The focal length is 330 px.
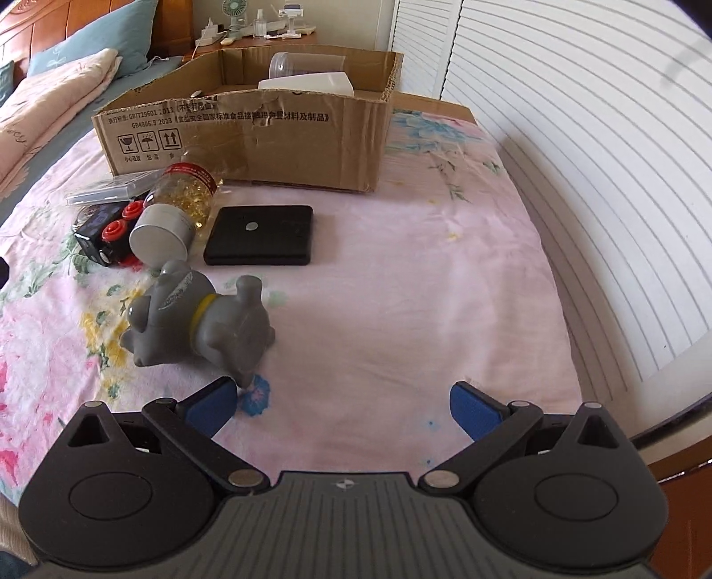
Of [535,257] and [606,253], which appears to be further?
[606,253]

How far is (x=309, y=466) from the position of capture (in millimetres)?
133

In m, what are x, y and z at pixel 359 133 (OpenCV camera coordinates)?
(0.009, -0.112, 0.195)

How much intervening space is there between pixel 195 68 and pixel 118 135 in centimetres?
18.0

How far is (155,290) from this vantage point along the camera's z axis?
134mm

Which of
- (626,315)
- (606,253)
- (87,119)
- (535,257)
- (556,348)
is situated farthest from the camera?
(87,119)

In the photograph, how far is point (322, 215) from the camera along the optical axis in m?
0.23

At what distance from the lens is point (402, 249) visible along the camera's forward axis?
0.694ft

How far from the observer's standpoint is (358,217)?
0.23 metres

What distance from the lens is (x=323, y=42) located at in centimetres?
112.6

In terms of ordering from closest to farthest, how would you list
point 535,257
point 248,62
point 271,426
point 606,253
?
point 271,426 < point 535,257 < point 606,253 < point 248,62

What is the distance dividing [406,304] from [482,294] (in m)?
0.05

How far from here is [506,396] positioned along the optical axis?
0.502 ft

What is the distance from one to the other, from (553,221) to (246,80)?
46.3 cm

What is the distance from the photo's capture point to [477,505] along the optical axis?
4.8 centimetres

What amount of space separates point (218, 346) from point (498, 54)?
623mm

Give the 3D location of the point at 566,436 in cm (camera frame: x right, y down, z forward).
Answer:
(5.5, 3.3, 6.4)

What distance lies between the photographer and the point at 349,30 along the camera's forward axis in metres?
1.09

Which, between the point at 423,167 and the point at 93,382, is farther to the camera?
the point at 423,167

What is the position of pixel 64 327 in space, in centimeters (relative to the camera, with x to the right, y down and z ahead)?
(-18.4, 1.4, 16.0)

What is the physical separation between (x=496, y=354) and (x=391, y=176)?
0.17 metres

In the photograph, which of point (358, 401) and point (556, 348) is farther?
point (556, 348)

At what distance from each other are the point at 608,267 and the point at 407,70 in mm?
1053
